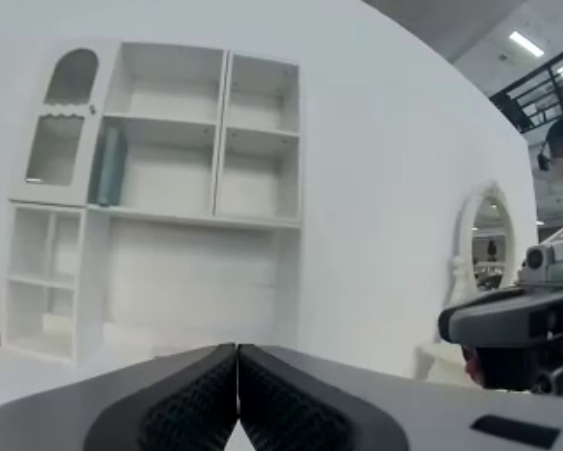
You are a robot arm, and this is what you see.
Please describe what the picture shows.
The picture shows a white shelving unit with a teal object on one shelf, set against a white wall, with an ornate white oval mirror to the right and dark gripper fingers in the foreground.
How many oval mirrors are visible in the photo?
One oval mirror
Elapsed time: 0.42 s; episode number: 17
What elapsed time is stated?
The stated elapsed time is 0.42 s.
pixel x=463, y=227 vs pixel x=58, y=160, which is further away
pixel x=463, y=227
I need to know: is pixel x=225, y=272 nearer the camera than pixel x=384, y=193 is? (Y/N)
Y
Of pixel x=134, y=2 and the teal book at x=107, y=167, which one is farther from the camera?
pixel x=134, y=2
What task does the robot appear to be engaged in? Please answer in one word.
Shelving
